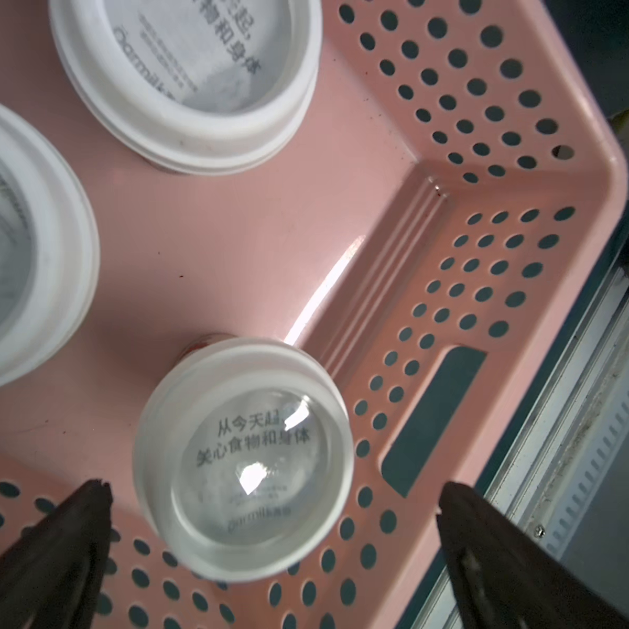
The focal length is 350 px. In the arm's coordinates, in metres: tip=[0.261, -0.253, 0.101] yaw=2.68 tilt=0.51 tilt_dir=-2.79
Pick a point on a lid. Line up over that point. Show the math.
Lid: pixel (241, 462)
Where the gripper would land: (257, 469)
Gap right in the picture: about -0.006 m
Gap up in the picture: about 0.004 m
Picture right, in the arm's axes = (cos(yaw), sin(yaw)) = (cos(2.68), sin(2.68)) = (-0.895, 0.445)
Picture up, in the arm's axes = (-sin(yaw), cos(yaw)) = (-0.445, -0.895)
Move = gap right * picture right + gap up * picture up = -0.006 * (-0.895, 0.445) + 0.004 * (-0.445, -0.895) = (0.004, -0.006) m
Goal = tip + move = (0.261, -0.253) + (0.004, -0.006) = (0.265, -0.259) m
Length of the move = sqrt(0.004^2 + (-0.006)^2) = 0.007 m
Lined up to begin with (within 0.02 m)? 0.007 < 0.02, so yes
